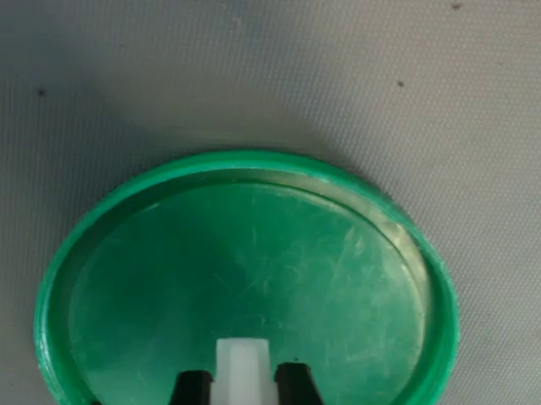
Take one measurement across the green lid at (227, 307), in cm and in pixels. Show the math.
Physical size ≈ 8.5 cm
Opposite edges: (37, 307), (457, 307)
Size in pixels = 457 - 37 = 420 px
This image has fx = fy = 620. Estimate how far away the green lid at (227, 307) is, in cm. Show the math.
Depth = focal length × physical size / size in pixels = 620 × 8.5 / 420 = 12.5 cm
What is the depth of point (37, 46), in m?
0.108
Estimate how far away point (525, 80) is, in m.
0.108
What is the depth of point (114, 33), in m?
0.106
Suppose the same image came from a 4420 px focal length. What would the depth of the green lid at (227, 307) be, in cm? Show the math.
Depth = focal length × physical size / size in pixels = 4420 × 8.5 / 420 = 89.5 cm
